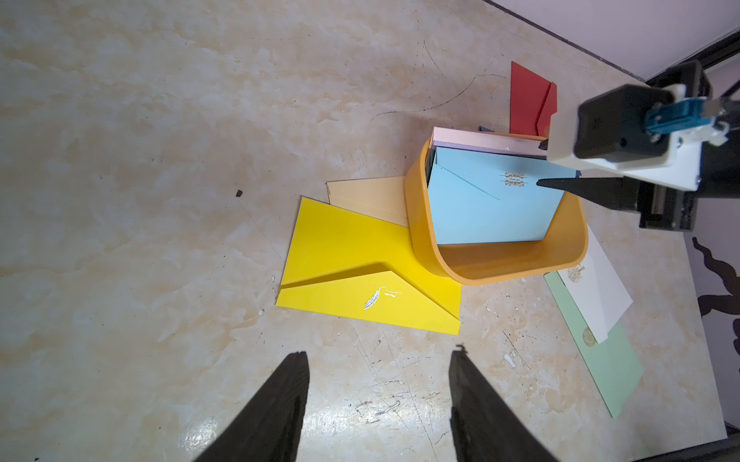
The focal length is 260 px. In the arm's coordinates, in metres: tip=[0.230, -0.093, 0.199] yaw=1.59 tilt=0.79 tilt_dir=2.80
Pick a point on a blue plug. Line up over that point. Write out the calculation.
Blue plug: at (676, 113)
Spot straight below the gripper: (311, 319)
Offset right in the image ~ 0.151 m
Offset up in the image ~ 0.107 m
Image right, in the arm's axes = (cos(yaw), sin(yaw)) = (cos(1.59), sin(1.59)) = (-0.019, 1.000)
Image up, in the arm's axes = (-sin(yaw), cos(yaw)) = (-1.000, -0.019)
Move = offset right * image right + offset up * image up = 0.151 * (-0.019, 1.000) + 0.107 * (-1.000, -0.019) = (-0.110, 0.149) m
New position = tip + move = (0.230, -0.093) + (-0.110, 0.149) = (0.120, 0.056) m
Distance to move = sqrt((-0.110)**2 + 0.149**2) = 0.185 m
Lined up before the move (within 0.02 m)? 0.185 >= 0.02, so no
